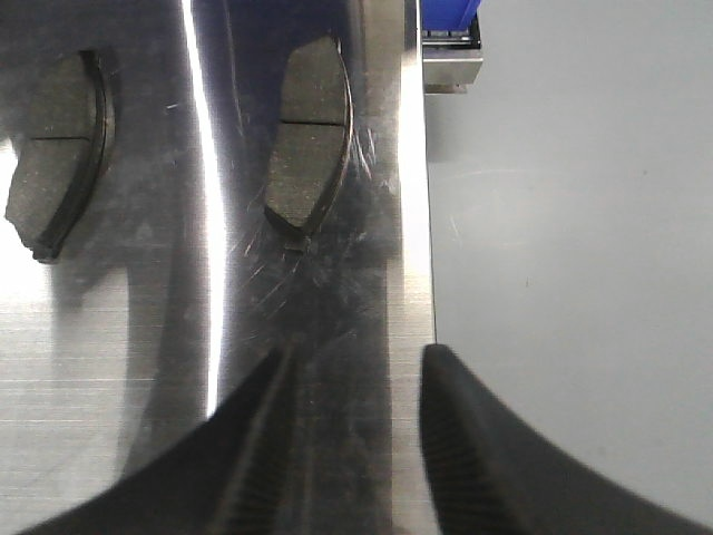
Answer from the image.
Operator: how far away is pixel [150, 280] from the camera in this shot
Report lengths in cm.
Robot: 26.4
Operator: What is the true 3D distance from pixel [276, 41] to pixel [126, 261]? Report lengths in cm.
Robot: 13.7
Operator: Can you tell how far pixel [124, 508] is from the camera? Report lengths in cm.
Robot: 6.1
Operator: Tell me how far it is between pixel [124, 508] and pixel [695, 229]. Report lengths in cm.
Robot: 114.0
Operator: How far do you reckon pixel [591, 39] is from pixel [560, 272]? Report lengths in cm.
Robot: 47.7
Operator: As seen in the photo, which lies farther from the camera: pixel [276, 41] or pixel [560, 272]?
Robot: pixel [560, 272]
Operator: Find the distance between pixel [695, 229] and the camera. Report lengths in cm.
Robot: 100.4
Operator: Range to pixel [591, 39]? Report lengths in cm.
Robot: 109.3
